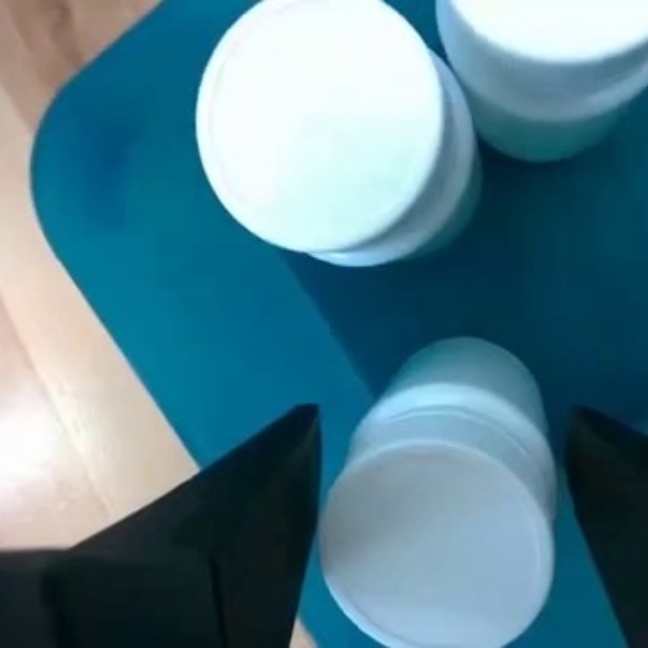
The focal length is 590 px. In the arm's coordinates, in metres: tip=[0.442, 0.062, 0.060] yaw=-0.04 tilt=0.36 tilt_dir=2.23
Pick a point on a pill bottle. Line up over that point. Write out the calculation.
Pill bottle: pixel (440, 513)
Spot straight below the gripper: (446, 431)
Offset right in the picture ≈ 0.004 m
Offset up in the picture ≈ -0.003 m
Picture right, in the arm's axes = (cos(yaw), sin(yaw)) = (cos(-0.04), sin(-0.04)) = (0.999, -0.040)
Picture up, in the arm's axes = (-sin(yaw), cos(yaw)) = (0.040, 0.999)
Move = offset right * picture right + offset up * picture up = 0.004 * (0.999, -0.040) + (-0.003) * (0.040, 0.999) = (0.004, -0.003) m
Goal = tip + move = (0.442, 0.062) + (0.004, -0.003) = (0.446, 0.059) m
Length of the move = sqrt(0.004^2 + (-0.003)^2) = 0.005 m
Lined up already (within 0.02 m)? 0.005 < 0.02, so yes
